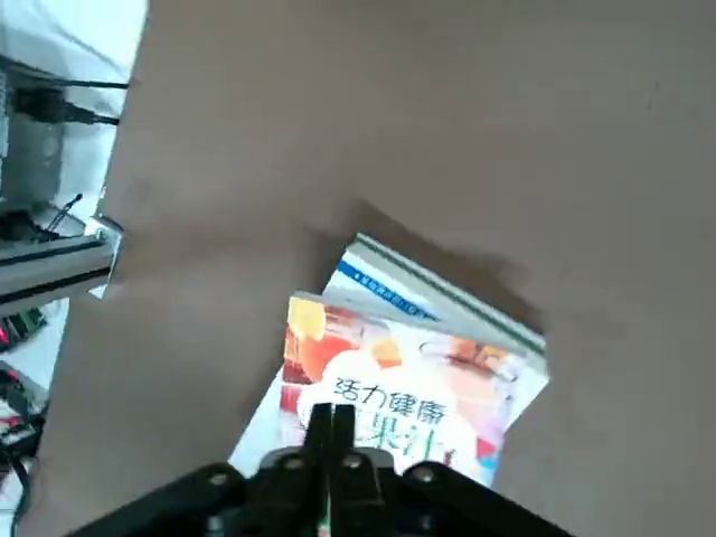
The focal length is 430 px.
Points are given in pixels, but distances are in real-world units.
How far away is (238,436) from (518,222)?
13.31 inches

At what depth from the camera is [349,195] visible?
0.356 metres

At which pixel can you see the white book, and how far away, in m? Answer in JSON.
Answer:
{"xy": [448, 300], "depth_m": 0.326}

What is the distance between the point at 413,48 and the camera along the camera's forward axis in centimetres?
32.0

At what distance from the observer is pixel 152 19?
0.369 metres

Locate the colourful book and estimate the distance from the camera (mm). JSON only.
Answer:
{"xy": [386, 420], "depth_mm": 329}

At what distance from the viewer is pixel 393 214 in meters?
0.350

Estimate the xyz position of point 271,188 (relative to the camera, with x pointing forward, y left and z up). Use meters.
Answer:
(0.373, 0.076, 0.071)

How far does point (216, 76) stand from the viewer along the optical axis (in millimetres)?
364

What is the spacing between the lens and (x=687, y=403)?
1.063 feet

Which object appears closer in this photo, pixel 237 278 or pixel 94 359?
pixel 237 278

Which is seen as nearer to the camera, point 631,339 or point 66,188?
point 631,339

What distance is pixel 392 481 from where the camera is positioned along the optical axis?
0.356 ft

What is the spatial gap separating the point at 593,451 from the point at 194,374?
1.218 ft

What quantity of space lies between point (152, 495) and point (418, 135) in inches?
11.62

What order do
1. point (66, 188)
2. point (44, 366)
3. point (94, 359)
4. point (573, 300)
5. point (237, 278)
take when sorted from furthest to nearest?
1. point (44, 366)
2. point (94, 359)
3. point (66, 188)
4. point (237, 278)
5. point (573, 300)

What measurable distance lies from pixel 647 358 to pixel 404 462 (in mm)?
200

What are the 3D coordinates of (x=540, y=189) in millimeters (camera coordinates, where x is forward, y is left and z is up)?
(318, -134, 60)

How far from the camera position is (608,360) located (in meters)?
0.332
